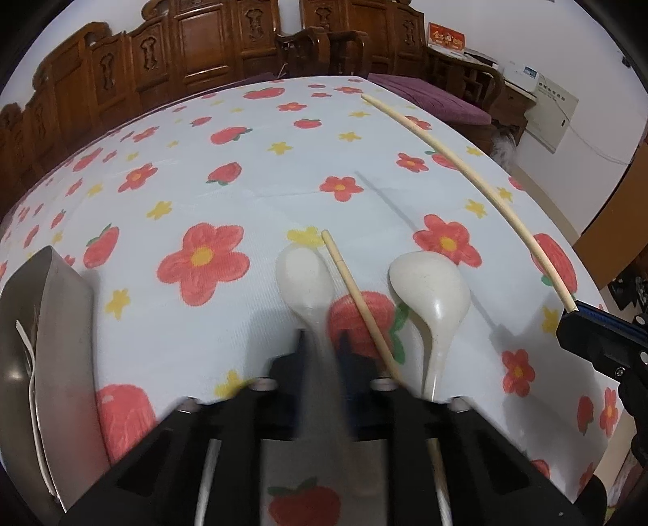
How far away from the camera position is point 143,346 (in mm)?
121

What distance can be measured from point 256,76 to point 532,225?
112.3cm

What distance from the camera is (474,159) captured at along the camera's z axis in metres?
0.26

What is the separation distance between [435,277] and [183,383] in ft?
0.51

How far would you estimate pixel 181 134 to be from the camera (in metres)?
0.27

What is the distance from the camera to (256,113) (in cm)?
30.0

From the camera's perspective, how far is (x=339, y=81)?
42.6 centimetres

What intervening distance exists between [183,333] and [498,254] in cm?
23.9

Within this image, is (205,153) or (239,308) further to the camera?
(205,153)

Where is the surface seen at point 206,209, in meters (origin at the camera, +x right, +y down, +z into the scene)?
(-0.096, -0.054, 0.184)

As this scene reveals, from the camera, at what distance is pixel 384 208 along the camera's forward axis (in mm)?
189

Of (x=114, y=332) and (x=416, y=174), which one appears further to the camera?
(x=416, y=174)

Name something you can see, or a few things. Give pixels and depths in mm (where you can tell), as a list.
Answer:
- metal tray (61, 324)
- loose chopstick (361, 308): 138 mm

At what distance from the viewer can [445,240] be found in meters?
0.17

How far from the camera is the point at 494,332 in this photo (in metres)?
0.13

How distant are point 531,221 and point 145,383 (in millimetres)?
372

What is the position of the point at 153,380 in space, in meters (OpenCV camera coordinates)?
(-0.100, 0.062, 0.111)

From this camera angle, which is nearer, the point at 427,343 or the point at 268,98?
the point at 427,343
